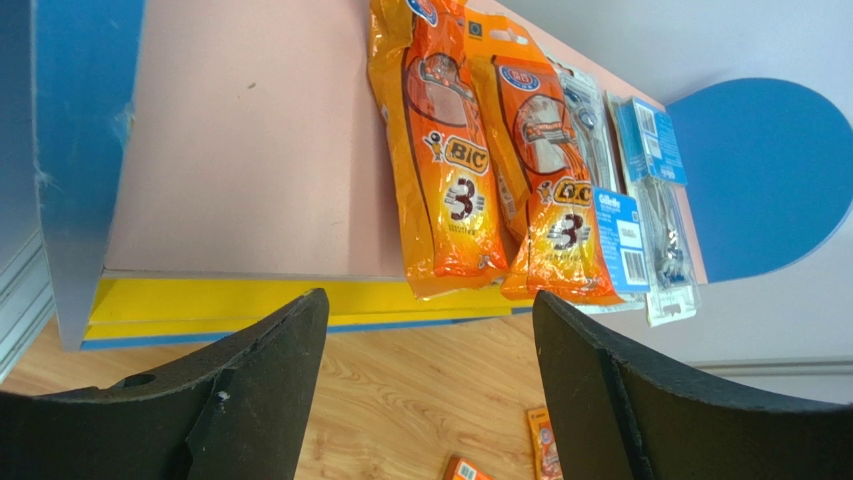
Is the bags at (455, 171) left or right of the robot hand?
Confirmed: right.
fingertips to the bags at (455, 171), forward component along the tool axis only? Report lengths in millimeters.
68 millimeters along the approach axis.
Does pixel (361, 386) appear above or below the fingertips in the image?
In the image, pixel (361, 386) is below the fingertips.
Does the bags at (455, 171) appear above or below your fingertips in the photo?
In the photo, the bags at (455, 171) is above the fingertips.
